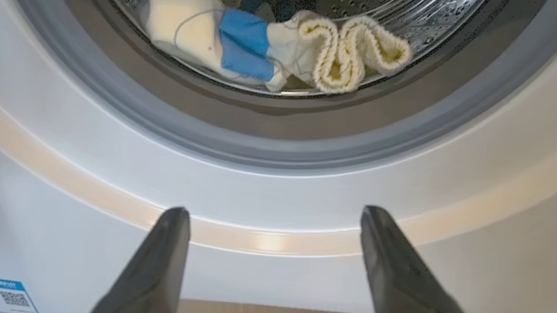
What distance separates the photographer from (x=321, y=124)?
32.3cm

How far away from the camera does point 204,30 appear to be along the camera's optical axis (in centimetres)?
33.1

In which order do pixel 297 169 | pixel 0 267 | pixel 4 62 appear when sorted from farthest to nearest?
1. pixel 0 267
2. pixel 297 169
3. pixel 4 62

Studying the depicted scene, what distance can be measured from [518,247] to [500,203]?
0.052 m

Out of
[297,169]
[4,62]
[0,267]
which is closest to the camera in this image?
[4,62]

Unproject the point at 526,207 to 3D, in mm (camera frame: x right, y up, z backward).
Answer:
(174, -36, -312)

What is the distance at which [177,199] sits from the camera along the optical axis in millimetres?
345

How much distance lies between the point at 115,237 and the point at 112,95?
13.2cm

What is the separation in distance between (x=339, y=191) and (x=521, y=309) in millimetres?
223

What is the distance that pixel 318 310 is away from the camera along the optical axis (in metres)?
0.416

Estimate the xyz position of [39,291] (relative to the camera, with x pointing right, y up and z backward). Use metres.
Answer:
(-0.234, -0.133, -0.433)

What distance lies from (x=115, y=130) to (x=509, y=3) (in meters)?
0.260

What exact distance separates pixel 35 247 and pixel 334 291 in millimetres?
261

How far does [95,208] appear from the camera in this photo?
33.3 cm

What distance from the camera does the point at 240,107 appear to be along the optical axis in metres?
0.333

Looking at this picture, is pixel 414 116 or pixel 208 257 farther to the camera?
pixel 208 257

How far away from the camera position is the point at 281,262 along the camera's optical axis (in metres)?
0.374

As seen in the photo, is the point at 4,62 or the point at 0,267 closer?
the point at 4,62

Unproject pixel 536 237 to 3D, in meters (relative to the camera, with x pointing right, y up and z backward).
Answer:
(0.194, -0.062, -0.334)

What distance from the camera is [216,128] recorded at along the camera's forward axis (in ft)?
1.004

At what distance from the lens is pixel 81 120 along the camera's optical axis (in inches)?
11.62

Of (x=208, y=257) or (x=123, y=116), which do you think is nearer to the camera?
(x=123, y=116)

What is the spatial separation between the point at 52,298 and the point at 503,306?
17.03 inches
